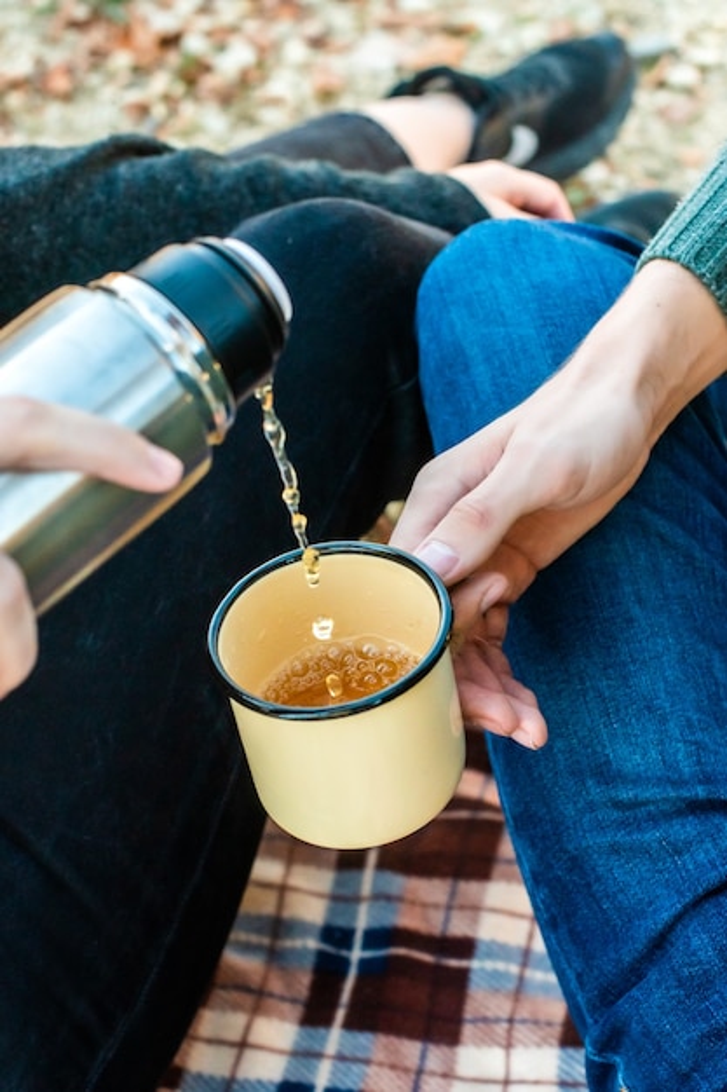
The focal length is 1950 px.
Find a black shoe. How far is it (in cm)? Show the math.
Pixel: (544, 103)
Edges: (389, 96), (631, 95)
Size in the image = √((631 - 389)² + (96 - 95)²) = 242 px
Real size ≈ 20.3 cm
Distance = focal length · real size / size in the image = 1950 · 20.3 / 242 = 163.6 cm
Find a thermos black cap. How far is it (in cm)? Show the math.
Pixel: (225, 304)
Edges: (176, 245), (272, 365)
Size in the image = √((272 - 176)² + (365 - 245)²) = 154 px
Real size ≈ 5.4 cm
Distance = focal length · real size / size in the image = 1950 · 5.4 / 154 = 68.4 cm
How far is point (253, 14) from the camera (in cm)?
204.0
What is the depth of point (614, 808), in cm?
84.9
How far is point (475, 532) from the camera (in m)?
0.840
